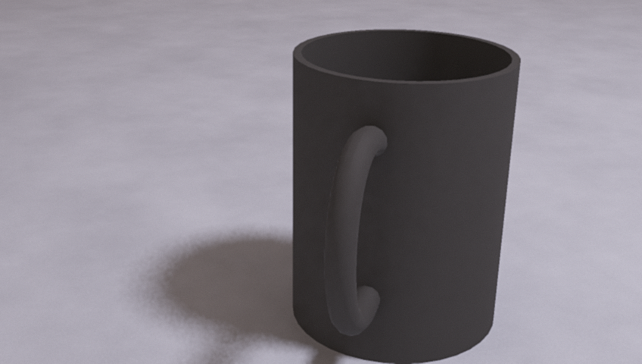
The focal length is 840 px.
Query: Looking at this photo, what's the depth of the mug at (408, 189)?
A: 0.280 meters B: 0.184 meters
Result: A
Query: Less than 0.3 meters between the lens and the spot at (57, 189)?
A: No B: Yes
Result: A
Query: Report the point-to-point distance between the spot at (57, 189) and the spot at (70, 248).
A: 0.034 meters B: 0.074 meters
Result: B
